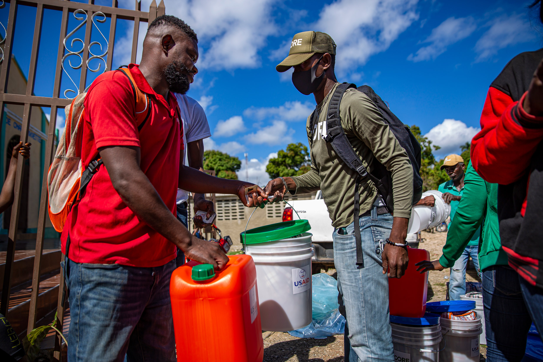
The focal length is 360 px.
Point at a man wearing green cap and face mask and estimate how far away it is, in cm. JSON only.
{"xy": [341, 197], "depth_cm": 148.5}
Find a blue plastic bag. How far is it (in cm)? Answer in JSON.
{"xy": [323, 310], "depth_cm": 279.6}
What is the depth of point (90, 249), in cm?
112.7
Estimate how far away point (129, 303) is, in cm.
116.7
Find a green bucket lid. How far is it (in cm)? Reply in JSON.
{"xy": [275, 231], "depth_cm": 151.8}
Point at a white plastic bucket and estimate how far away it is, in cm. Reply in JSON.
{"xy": [284, 281], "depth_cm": 153.8}
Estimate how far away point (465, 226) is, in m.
1.643
